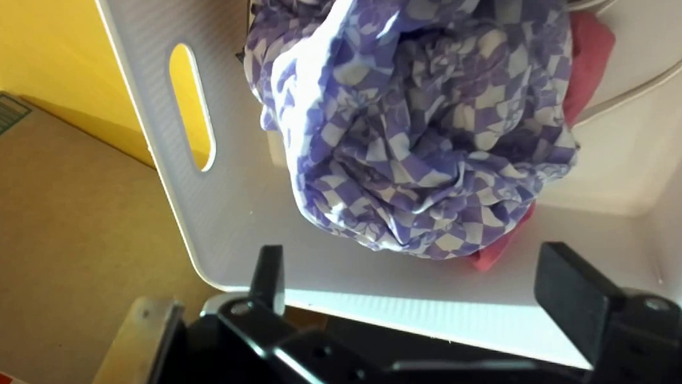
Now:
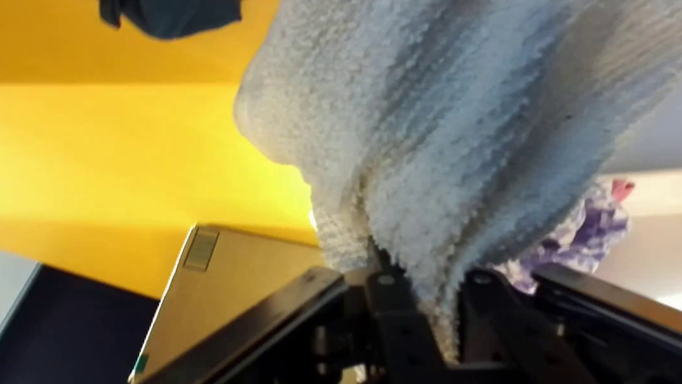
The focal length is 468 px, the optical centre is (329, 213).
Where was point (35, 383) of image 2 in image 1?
out of view
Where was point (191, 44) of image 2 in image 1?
out of view
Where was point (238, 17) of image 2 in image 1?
out of view
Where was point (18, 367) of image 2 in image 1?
out of view
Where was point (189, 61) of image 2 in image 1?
out of view
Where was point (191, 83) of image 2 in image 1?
out of view
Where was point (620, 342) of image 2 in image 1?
on the gripper
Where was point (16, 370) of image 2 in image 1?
out of view
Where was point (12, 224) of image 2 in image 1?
out of view
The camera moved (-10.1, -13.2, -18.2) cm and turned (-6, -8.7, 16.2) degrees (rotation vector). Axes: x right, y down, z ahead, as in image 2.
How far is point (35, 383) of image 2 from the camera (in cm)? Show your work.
In image 1: out of view, so can't triangulate
Depth by eye ≈ 210.6 cm
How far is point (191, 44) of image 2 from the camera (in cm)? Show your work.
In image 1: out of view, so can't triangulate
Depth by eye ≈ 46.9 cm
